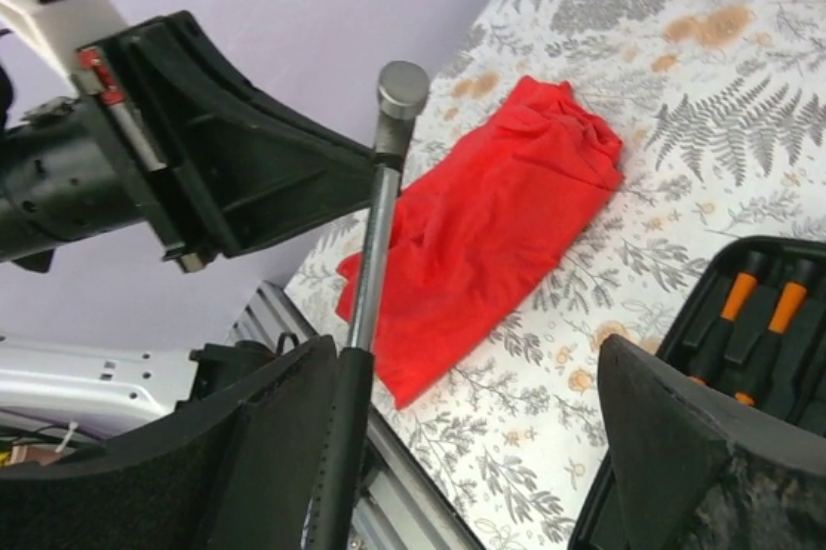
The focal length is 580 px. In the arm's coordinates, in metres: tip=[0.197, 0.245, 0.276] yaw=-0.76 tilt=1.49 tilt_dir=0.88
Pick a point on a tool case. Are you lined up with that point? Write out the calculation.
Tool case: at (816, 332)
Where the gripper would land if it went straight down: (763, 518)
Offset right in the picture ~ 0.058 m
Offset up in the picture ~ 0.090 m
Picture right, in the arm's axes = (cos(yaw), sin(yaw)) = (cos(-0.76), sin(-0.76)) = (0.725, -0.689)
Picture up, in the arm's axes = (-sin(yaw), cos(yaw)) = (0.689, 0.725)
Move = offset right * picture right + offset up * picture up = 0.058 * (0.725, -0.689) + 0.090 * (0.689, 0.725) = (0.104, 0.025) m
Target = tip + move = (0.197, 0.245) + (0.104, 0.025) = (0.301, 0.270) m
Distance to move = sqrt(0.104**2 + 0.025**2) = 0.107 m
Lined up (within 0.02 m)? 0.107 >= 0.02, so no
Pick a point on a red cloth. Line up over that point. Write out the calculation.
Red cloth: at (487, 224)
Where the gripper would land if it went straight down: (763, 518)
Offset right in the picture ~ -0.164 m
Offset up in the picture ~ 0.270 m
Picture right, in the arm's axes = (cos(yaw), sin(yaw)) = (cos(-0.76), sin(-0.76)) = (0.725, -0.689)
Picture up, in the arm's axes = (-sin(yaw), cos(yaw)) = (0.689, 0.725)
Move = offset right * picture right + offset up * picture up = -0.164 * (0.725, -0.689) + 0.270 * (0.689, 0.725) = (0.067, 0.309) m
Target = tip + move = (0.197, 0.245) + (0.067, 0.309) = (0.264, 0.554) m
Distance to move = sqrt(0.067**2 + 0.309**2) = 0.316 m
Lined up to begin with (within 0.02 m)? 0.316 >= 0.02, so no
